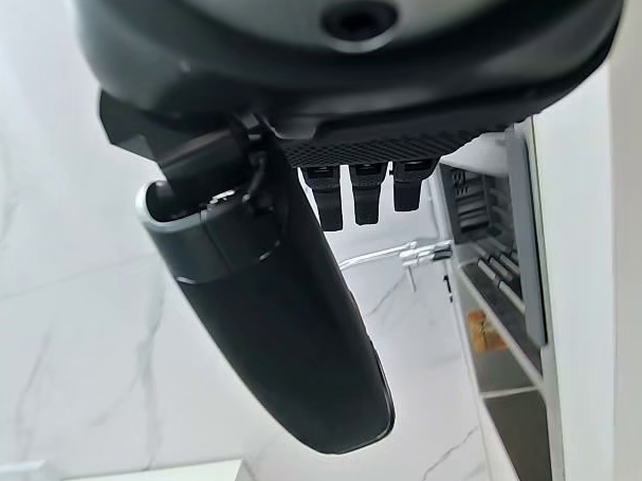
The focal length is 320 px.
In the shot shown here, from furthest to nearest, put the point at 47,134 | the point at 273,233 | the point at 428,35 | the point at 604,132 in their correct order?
the point at 47,134
the point at 604,132
the point at 273,233
the point at 428,35

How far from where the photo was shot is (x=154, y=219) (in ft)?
0.200

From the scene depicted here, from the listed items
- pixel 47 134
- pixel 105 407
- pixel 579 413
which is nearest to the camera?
pixel 579 413

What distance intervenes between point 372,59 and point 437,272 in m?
0.747

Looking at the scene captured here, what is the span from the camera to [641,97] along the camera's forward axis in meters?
0.152

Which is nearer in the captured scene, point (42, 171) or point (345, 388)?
point (345, 388)

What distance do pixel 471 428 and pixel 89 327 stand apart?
1077 millimetres

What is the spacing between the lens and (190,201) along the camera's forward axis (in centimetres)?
6.2

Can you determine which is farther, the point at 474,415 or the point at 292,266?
the point at 474,415

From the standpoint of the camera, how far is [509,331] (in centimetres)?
37.7

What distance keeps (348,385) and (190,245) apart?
0.052 m

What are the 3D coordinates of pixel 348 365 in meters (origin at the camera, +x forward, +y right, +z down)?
(0.079, 0.007, 0.032)

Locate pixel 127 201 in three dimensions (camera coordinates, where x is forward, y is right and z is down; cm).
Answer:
(74.8, -44.9, -9.0)

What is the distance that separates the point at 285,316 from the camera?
70 mm

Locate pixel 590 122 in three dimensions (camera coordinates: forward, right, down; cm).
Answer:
(15.9, 13.6, -6.0)

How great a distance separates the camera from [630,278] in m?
0.179

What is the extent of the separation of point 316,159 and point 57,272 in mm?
982

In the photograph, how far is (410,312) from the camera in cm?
78.2

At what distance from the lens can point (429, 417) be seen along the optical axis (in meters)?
0.875

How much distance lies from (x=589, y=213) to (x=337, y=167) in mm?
149

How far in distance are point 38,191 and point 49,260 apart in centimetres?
17.1

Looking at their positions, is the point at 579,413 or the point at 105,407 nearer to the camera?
the point at 579,413

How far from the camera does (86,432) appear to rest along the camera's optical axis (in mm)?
952
